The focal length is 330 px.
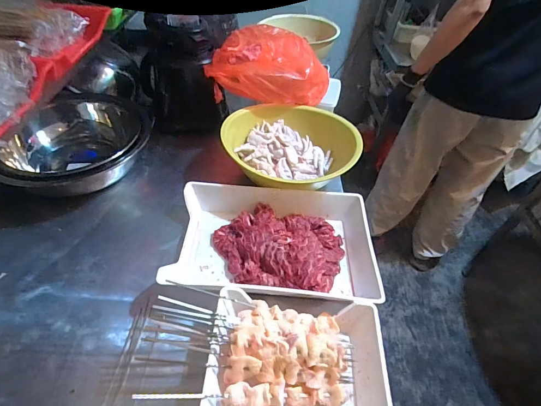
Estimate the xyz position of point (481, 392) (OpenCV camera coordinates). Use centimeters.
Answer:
(80.1, 71.9, 127.8)

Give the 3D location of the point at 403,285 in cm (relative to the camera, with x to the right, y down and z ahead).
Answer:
(62.2, 38.6, 156.4)

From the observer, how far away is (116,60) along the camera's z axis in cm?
94.7

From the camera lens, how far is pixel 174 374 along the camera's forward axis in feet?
1.646

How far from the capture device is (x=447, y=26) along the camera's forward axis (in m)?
0.972

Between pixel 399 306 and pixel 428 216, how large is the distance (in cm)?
42.7

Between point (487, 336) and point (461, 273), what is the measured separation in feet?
1.052

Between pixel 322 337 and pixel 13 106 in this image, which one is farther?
pixel 322 337

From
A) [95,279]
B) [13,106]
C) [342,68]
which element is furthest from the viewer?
[342,68]

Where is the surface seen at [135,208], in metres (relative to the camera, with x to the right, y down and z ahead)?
(-0.311, 0.013, 0.751)

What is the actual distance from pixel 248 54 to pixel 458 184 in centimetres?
98.4

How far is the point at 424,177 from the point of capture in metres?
1.355

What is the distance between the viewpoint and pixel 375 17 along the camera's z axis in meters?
1.812

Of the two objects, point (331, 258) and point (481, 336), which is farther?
point (481, 336)

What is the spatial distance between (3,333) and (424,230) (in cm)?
156.2

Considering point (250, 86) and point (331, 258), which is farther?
point (250, 86)

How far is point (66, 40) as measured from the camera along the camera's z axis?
568 millimetres

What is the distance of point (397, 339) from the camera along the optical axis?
1.391 meters

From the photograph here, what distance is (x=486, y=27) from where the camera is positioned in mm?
1038

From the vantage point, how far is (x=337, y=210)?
2.441 feet

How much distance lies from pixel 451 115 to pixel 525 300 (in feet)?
2.939

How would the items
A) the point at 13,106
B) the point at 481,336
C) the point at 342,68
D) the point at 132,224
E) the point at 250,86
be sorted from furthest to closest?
the point at 342,68 > the point at 481,336 > the point at 250,86 > the point at 132,224 > the point at 13,106

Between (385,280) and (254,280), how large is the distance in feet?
3.751
